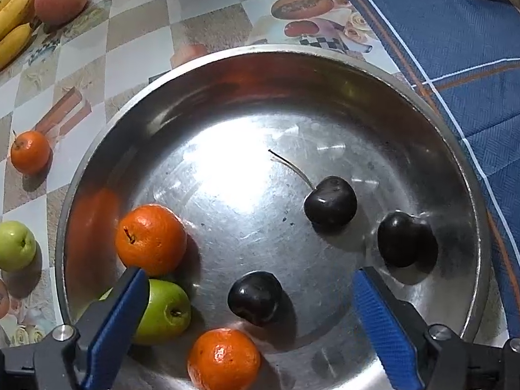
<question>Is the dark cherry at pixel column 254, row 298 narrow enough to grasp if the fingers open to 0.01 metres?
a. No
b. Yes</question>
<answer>a</answer>
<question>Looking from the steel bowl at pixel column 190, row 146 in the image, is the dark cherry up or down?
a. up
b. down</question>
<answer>b</answer>
